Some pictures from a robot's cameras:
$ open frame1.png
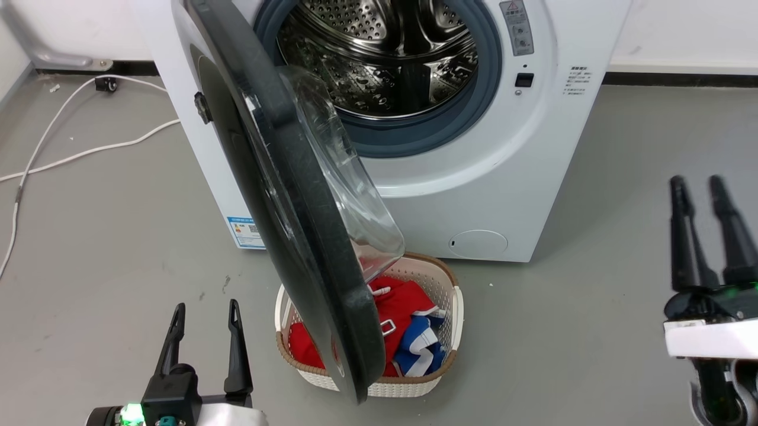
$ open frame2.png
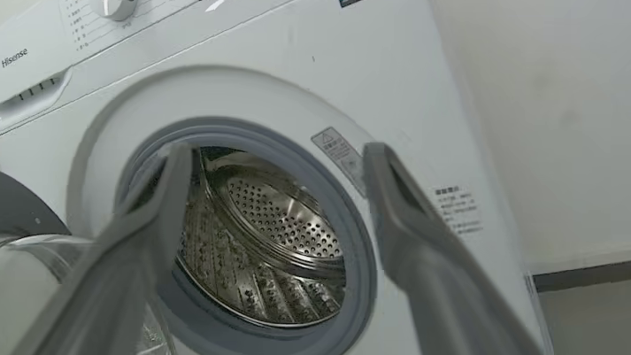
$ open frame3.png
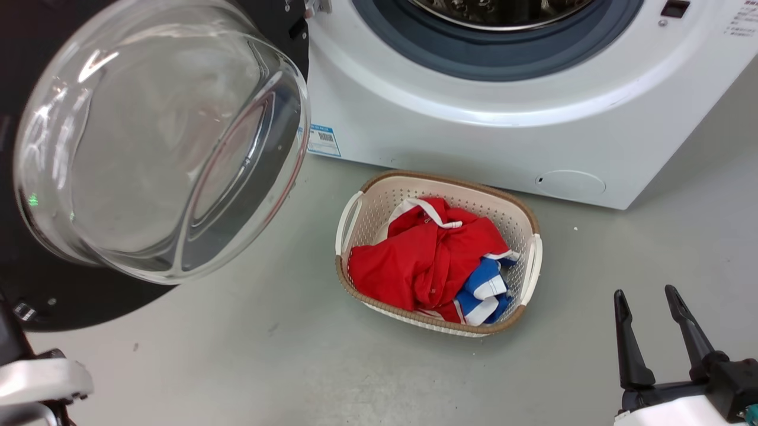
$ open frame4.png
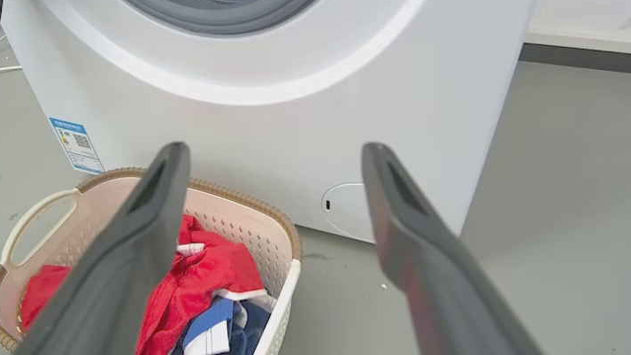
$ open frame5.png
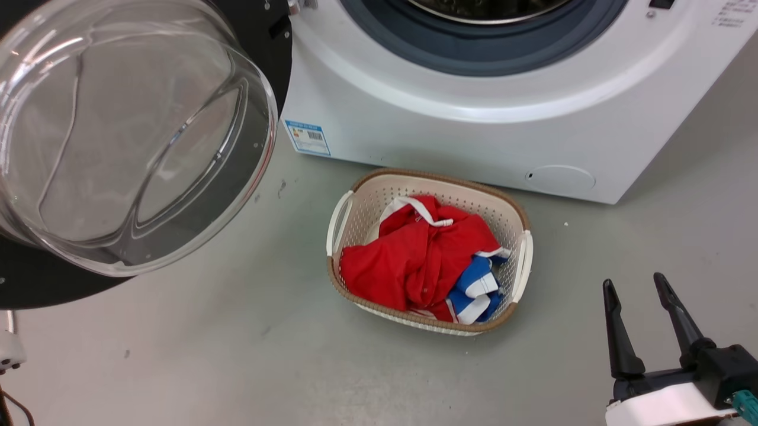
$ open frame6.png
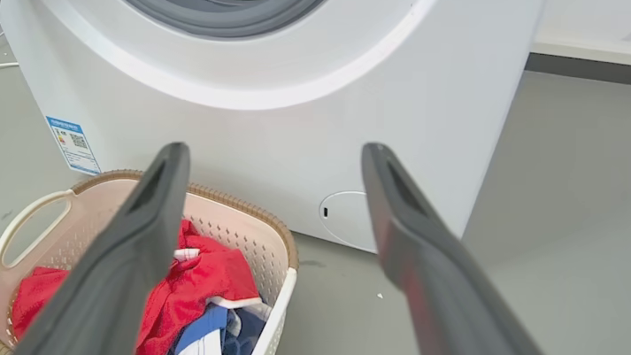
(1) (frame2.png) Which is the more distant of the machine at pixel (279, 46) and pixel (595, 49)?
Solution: pixel (595, 49)
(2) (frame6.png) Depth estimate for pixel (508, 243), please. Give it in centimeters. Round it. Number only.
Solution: 66
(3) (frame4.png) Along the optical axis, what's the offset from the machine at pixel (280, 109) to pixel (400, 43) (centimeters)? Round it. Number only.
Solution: -9
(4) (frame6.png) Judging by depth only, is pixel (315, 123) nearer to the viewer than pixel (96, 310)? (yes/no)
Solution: No.
